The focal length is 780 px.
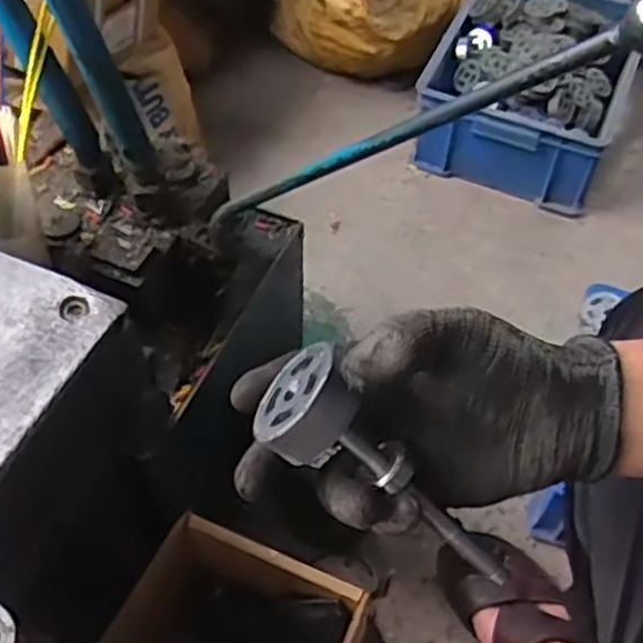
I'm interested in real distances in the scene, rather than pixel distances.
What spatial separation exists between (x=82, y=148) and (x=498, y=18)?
2.979 feet

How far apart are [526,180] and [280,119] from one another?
457mm

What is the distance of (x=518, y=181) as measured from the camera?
4.170ft

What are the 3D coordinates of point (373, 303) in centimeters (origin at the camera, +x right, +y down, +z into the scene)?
(7.9, -2.1, 112.4)

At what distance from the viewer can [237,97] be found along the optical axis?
1.406 metres

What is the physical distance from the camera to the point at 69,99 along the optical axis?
0.663 meters

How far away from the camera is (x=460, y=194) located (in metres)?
1.306

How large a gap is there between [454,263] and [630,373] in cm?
88.4

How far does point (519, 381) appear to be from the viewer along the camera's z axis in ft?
1.103

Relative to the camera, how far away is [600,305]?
35.35 inches

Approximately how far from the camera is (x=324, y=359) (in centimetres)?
34.0

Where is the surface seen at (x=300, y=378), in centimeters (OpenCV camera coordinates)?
(-0.8, 2.7, 35.0)

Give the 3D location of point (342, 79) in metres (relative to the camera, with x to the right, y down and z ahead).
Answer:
(0.045, -0.430, 1.452)

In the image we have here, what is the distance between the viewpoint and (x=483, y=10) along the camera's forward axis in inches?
53.37

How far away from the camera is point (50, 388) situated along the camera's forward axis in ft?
1.650
